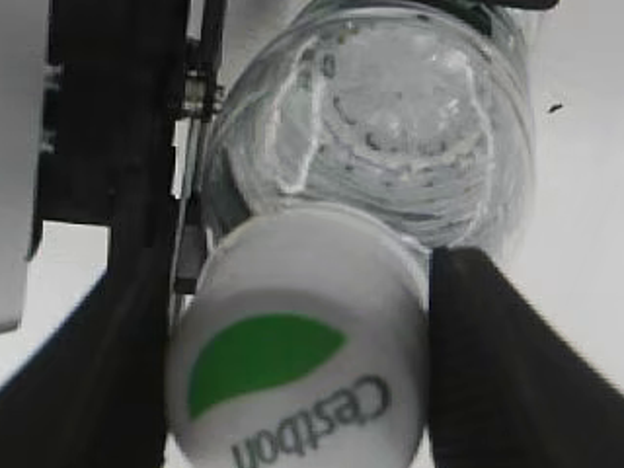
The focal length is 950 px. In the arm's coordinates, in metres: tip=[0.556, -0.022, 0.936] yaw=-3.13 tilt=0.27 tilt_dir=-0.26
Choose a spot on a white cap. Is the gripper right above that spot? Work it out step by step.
White cap: at (299, 392)
Where the gripper would land: (303, 319)
Offset right in the image ~ 0.004 m
Offset up in the image ~ 0.000 m
Image right, in the arm's axes = (cos(yaw), sin(yaw)) = (cos(-3.13), sin(-3.13)) = (-1.000, -0.012)
Image up, in the arm's axes = (-sin(yaw), cos(yaw)) = (0.012, -1.000)
Move = offset right * image right + offset up * image up = 0.004 * (-1.000, -0.012) + 0.000 * (0.012, -1.000) = (-0.004, 0.000) m
Target = tip + move = (0.556, -0.022) + (-0.004, 0.000) = (0.552, -0.022) m
Length of the move = sqrt((-0.004)**2 + 0.000**2) = 0.004 m
Lined up (within 0.02 m)? 0.004 < 0.02, so yes
